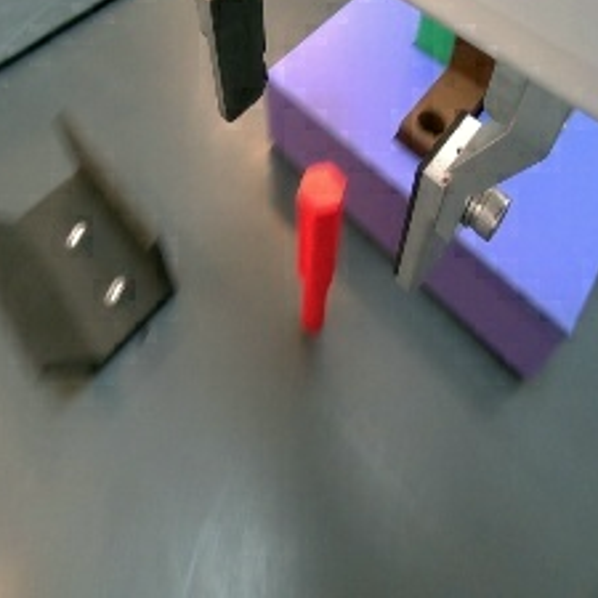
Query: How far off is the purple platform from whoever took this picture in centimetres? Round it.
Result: 29 cm
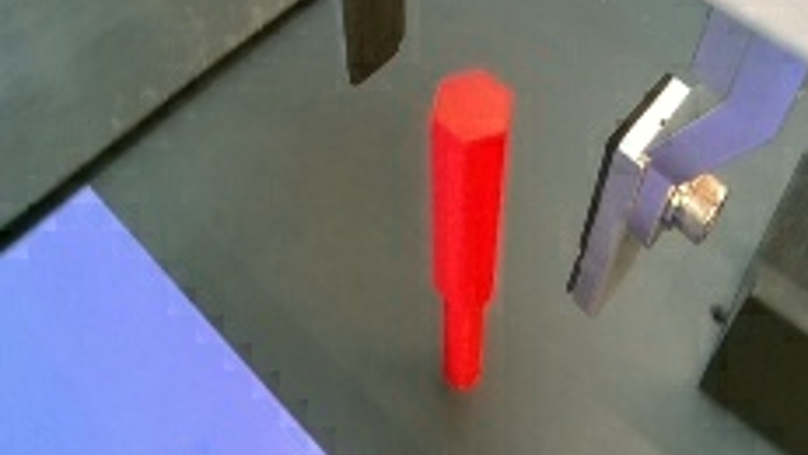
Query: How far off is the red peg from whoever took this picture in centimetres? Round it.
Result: 14 cm
